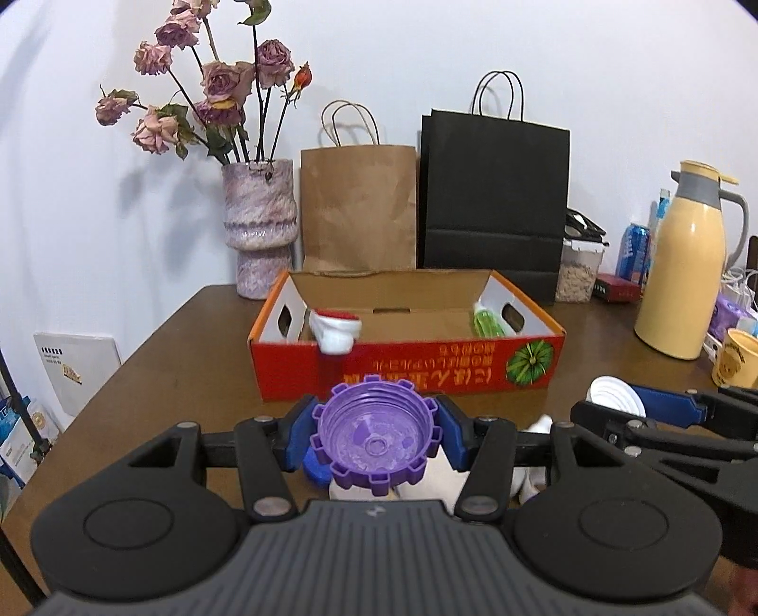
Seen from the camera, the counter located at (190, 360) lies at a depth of 41.9 cm.
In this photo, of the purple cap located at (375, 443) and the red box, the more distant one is the red box.
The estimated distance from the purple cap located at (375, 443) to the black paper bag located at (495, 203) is 51.9 cm.
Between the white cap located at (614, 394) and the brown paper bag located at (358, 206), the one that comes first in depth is the white cap.
